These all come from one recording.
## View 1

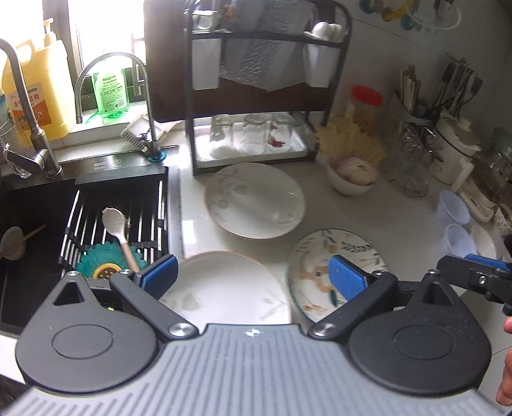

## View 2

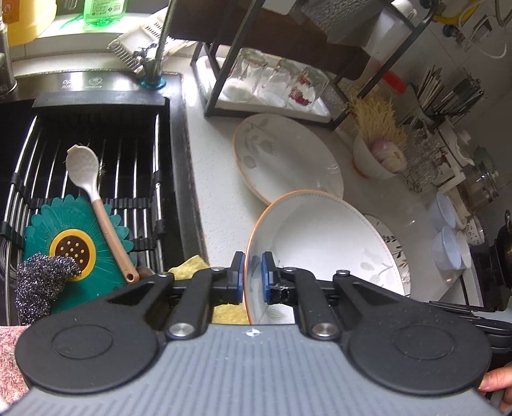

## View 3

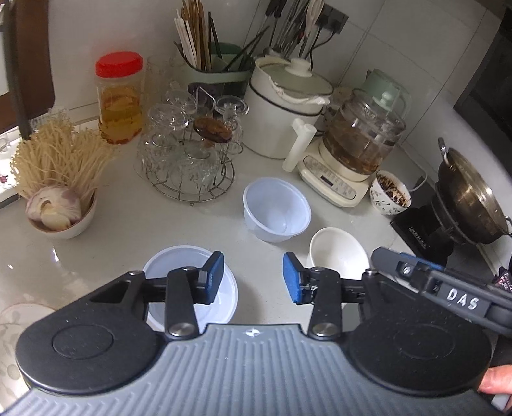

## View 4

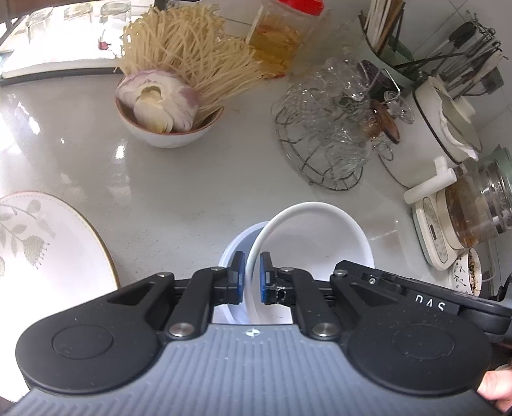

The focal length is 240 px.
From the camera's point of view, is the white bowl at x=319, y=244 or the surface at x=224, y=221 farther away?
The surface at x=224, y=221.
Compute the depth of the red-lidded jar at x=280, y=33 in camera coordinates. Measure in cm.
30.4cm.
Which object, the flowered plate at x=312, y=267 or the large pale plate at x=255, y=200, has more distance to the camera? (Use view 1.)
The large pale plate.
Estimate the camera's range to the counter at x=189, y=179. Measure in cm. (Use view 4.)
26.3cm.
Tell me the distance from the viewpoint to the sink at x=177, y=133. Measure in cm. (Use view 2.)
31.4cm.
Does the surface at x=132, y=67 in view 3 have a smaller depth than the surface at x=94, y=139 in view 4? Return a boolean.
False
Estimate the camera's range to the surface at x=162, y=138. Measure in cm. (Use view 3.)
32.4cm.
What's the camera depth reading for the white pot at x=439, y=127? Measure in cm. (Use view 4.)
29.7cm.
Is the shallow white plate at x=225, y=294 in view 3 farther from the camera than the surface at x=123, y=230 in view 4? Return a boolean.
True
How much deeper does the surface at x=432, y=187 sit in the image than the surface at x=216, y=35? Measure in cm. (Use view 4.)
12.5cm.
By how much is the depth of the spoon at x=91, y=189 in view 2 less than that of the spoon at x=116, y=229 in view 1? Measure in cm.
17.2cm.
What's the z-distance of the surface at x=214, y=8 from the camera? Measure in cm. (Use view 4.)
21.0cm.
